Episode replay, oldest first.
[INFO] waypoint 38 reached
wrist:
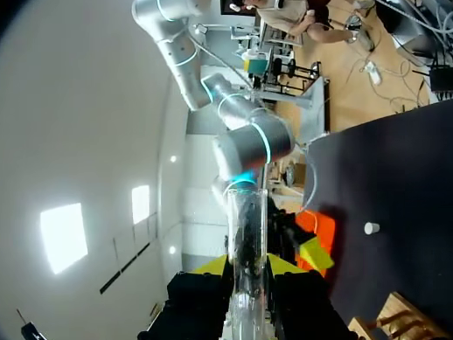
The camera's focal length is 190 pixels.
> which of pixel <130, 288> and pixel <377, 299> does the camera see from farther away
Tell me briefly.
Pixel <130, 288> is more distant.
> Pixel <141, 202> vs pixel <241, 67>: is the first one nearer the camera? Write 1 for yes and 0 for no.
1
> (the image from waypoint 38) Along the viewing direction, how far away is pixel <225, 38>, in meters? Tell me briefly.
Approximately 5.14 meters.
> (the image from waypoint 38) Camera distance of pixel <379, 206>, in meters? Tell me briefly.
Roughly 0.26 meters.
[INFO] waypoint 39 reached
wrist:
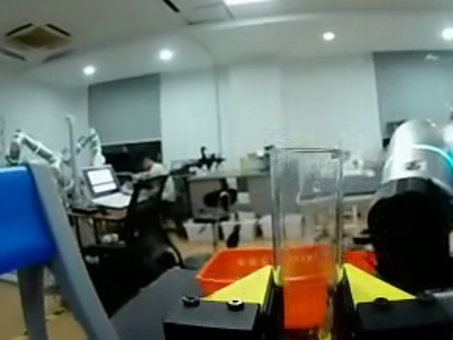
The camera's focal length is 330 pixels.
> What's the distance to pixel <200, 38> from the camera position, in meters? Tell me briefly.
4.14 meters from the camera.
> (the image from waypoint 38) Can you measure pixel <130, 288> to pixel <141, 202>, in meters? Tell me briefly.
~1.51 meters
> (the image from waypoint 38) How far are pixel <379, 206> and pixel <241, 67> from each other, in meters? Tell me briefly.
Best guess: 5.88 meters.
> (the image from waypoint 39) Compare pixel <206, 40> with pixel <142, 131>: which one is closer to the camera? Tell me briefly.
The nearer one is pixel <206, 40>.
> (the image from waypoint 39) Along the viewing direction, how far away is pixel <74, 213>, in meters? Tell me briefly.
Maybe 1.86 meters.
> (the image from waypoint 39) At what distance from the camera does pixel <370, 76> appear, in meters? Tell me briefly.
The camera is 4.91 meters from pixel <370, 76>.
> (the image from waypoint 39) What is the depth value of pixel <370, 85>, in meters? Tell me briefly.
The camera is 4.93 meters from pixel <370, 85>.
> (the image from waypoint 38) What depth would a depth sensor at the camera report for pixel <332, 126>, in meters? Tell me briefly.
It's 1.76 meters away.
